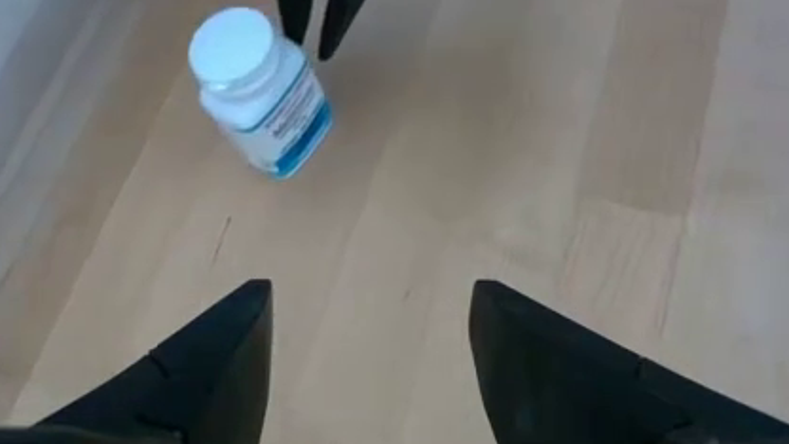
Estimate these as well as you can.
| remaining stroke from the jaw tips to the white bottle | 171 millimeters |
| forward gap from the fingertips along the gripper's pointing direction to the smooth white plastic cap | 179 millimeters |
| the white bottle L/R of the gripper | Left |
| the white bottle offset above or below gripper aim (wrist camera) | 13 millimeters up |
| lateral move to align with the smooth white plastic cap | 45 millimeters to the left |
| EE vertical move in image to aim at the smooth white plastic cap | Up |
